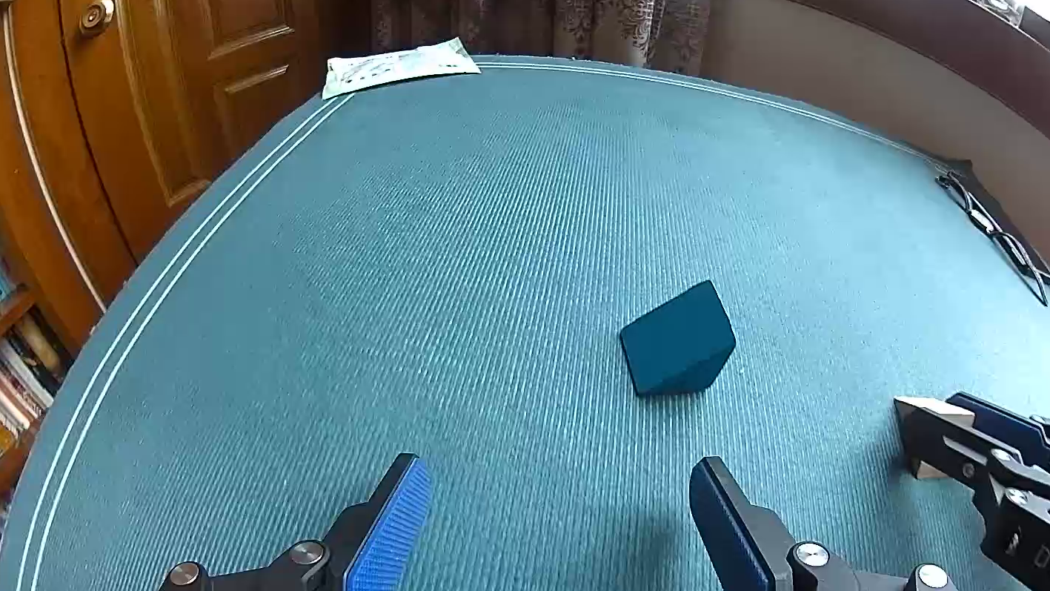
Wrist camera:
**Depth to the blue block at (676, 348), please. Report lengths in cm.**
Approx. 14.8 cm

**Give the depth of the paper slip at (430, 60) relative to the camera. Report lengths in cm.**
Approx. 36.9 cm

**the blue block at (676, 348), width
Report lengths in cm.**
Approx. 3.7 cm

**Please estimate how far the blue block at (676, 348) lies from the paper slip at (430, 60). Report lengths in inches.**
Approx. 15.3 in

